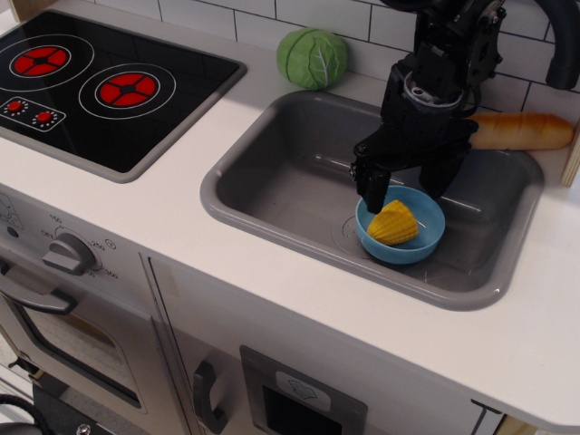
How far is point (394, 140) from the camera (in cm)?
39.8
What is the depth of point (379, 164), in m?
0.400
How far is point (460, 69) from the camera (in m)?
0.344
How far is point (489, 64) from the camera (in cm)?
35.0
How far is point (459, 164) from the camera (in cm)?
42.2
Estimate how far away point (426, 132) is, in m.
0.383
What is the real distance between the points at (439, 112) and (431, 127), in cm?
1.2
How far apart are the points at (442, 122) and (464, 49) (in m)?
0.058
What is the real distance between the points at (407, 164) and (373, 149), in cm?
3.8
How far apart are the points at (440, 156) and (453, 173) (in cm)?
1.9
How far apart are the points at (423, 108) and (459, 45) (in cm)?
4.4
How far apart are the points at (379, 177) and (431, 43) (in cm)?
10.0
